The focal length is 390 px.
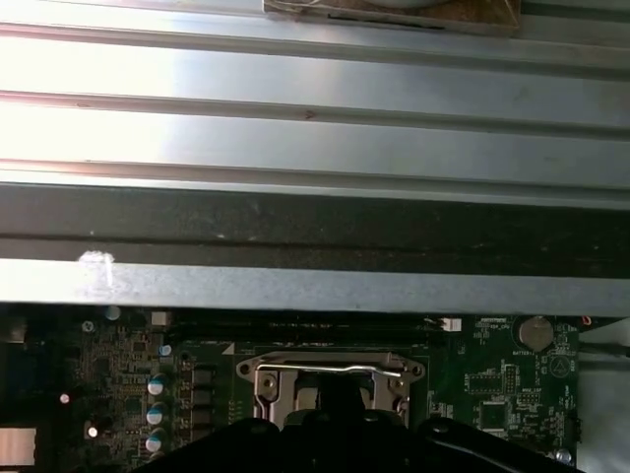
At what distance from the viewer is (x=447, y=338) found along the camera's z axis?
8.54 inches

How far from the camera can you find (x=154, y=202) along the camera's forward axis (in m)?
0.061

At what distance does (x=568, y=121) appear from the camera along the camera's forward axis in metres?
0.249

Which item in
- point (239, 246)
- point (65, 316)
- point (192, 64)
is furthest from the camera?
point (192, 64)

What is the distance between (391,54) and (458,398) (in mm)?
208

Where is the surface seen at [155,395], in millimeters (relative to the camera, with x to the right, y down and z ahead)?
(-83, 81, 204)

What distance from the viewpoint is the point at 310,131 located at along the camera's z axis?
23.8cm

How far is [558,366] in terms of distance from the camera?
0.222 meters

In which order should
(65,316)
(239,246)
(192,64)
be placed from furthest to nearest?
1. (192,64)
2. (65,316)
3. (239,246)

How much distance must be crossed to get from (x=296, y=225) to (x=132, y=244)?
0.085 ft

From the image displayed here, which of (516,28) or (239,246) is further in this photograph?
(516,28)

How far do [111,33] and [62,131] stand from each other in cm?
6.6

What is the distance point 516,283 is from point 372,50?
0.706ft

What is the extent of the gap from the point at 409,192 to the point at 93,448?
22.5 centimetres

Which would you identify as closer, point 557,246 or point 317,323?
point 557,246

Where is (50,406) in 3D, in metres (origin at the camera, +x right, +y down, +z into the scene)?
(-0.128, 0.081, 0.189)

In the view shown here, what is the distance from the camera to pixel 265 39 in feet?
0.777

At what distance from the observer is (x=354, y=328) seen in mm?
210

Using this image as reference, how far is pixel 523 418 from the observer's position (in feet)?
0.720

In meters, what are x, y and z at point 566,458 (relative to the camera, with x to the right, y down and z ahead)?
(0.145, 0.124, 0.220)

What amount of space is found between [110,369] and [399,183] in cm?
19.3

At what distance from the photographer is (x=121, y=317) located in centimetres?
20.3

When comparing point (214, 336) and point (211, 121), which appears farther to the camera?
point (211, 121)
